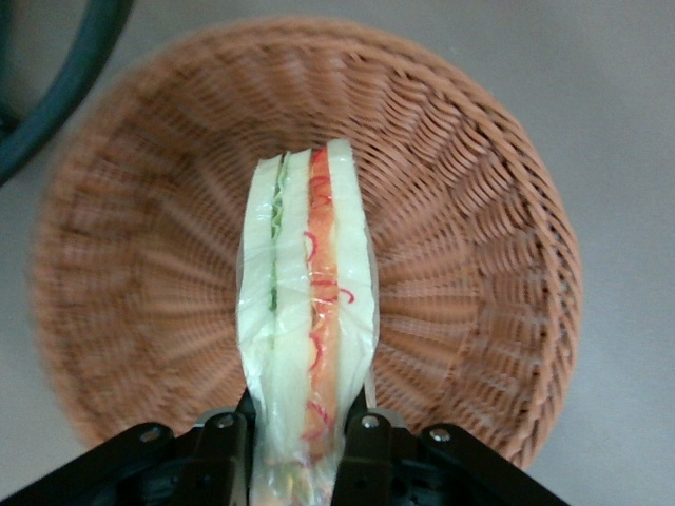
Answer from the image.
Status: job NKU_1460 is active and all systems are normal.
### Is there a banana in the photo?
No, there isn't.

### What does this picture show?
A black gripper holds a plastic-wrapped sandwich over a round woven basket on a grey surface.

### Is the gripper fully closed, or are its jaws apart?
Apart, around an item.

### closer to camera: the sandwich @ <308, 317> or the spot at pixel <441, 349>?
sandwich @ <308, 317>

### Looking at this photo, what's the depth of the spot at pixel <498, 281> (metres)? Just the number.
0.229

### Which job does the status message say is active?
The active job is NKU_1460.

